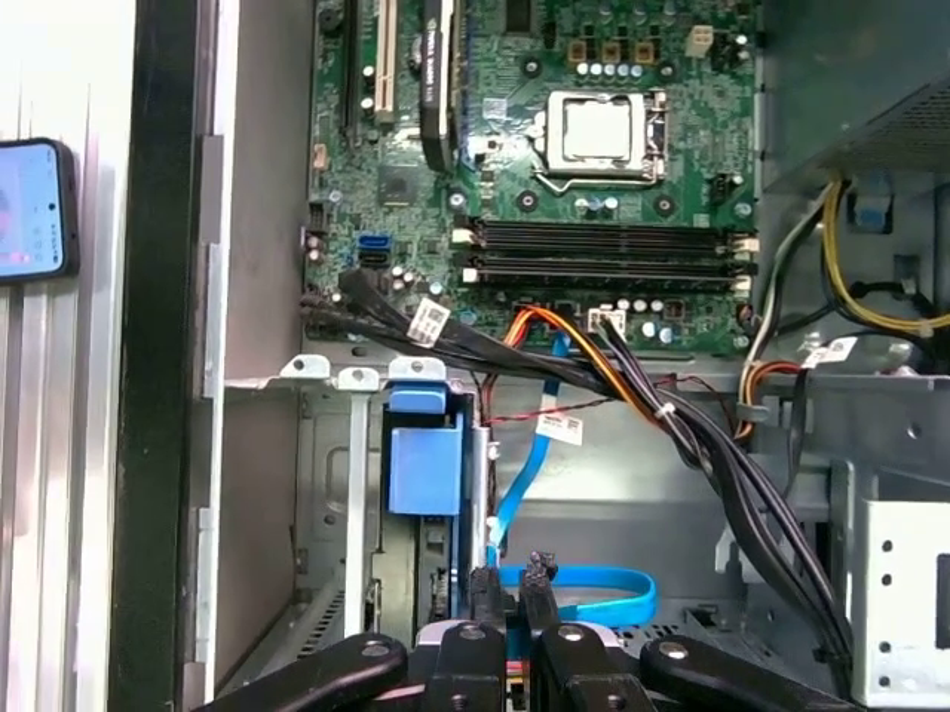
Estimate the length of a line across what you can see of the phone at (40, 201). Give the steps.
Physical span ≈ 7.9 cm
Endpoints: (40, 138), (40, 279)
Apparent span = 279 - 138 = 141 px
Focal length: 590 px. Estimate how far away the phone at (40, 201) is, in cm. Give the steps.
Depth = focal length · physical span / apparent span = 590 · 7.9 / 141 = 33.1 cm
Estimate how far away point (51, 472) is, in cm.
33.7
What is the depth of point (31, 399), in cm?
33.7
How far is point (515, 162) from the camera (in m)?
0.320
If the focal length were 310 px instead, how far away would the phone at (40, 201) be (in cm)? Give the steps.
Depth = focal length · physical span / apparent span = 310 · 7.9 / 141 = 17.4 cm
